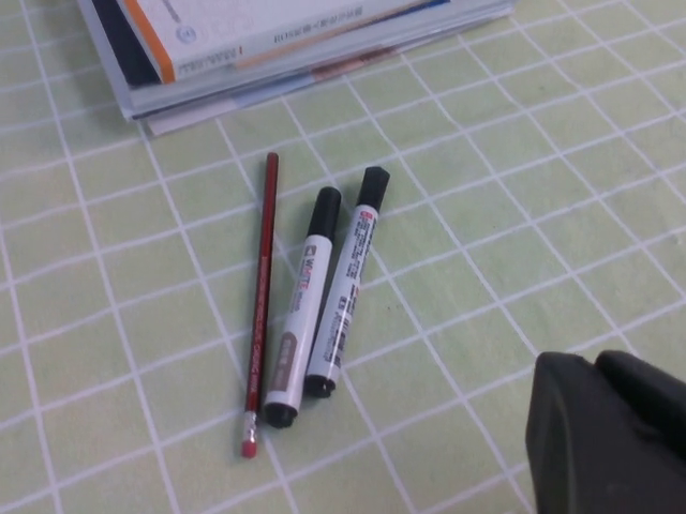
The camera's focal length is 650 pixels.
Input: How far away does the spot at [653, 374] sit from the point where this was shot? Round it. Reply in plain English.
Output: About 4 in.
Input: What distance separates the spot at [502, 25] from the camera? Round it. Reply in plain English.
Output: Maybe 19 in.
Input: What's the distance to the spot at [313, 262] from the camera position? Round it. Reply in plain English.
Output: I'd say 14 in.
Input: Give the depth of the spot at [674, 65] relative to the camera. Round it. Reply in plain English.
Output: Close to 18 in.
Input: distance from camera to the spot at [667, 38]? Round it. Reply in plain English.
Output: The depth is 19 in.
